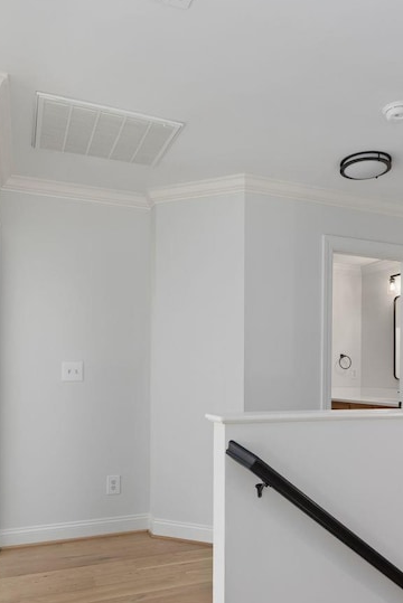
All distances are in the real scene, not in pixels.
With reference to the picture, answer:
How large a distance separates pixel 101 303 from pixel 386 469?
2.24 m

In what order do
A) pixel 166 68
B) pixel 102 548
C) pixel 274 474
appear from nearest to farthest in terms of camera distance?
1. pixel 274 474
2. pixel 166 68
3. pixel 102 548

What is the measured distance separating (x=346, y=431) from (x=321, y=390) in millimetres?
1392

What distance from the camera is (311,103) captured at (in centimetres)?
256

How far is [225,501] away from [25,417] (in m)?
1.96

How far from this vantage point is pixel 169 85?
97.2 inches

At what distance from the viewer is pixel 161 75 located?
2390 millimetres

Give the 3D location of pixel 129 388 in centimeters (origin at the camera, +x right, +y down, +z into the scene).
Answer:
(-51, 64, 358)

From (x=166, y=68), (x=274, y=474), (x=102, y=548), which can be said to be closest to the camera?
(x=274, y=474)

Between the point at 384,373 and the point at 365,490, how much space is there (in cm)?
404

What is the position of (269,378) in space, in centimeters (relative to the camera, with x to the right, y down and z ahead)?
(45, 52, 329)

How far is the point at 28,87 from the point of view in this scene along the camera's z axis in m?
2.54

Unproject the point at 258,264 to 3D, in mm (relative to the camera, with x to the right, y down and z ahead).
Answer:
(378, -220, 3381)

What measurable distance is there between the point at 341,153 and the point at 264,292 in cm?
94

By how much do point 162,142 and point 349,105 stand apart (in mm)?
1014

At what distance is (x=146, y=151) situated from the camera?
122 inches

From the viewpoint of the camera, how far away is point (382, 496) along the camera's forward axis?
207 centimetres

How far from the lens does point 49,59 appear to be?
2.32m

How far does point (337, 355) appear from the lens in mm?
6065

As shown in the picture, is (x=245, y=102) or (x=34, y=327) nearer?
(x=245, y=102)

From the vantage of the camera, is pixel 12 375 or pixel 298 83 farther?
pixel 12 375

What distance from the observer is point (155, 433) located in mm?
3517
